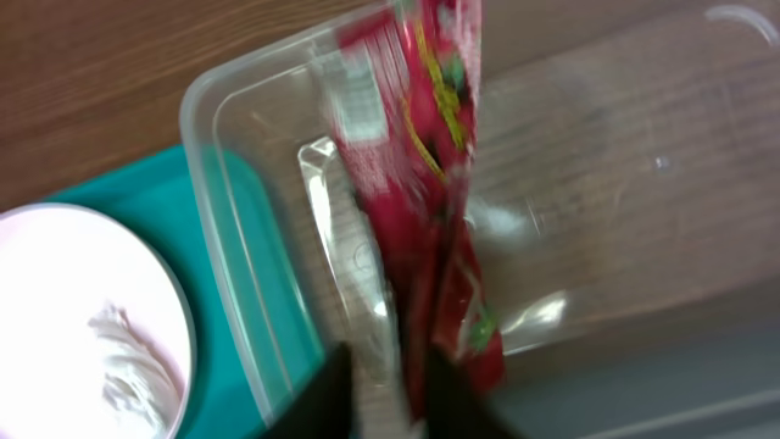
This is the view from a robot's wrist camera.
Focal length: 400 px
If x were measured leftward from the right edge, which of the white plate at pixel (79, 266) and the image centre would have the higher x, the centre or the object?
Answer: The object.
Suppose the arm on whichever side of the frame is closer handles the white plate at pixel (79, 266). Is that the left-side arm?
Answer: Yes.
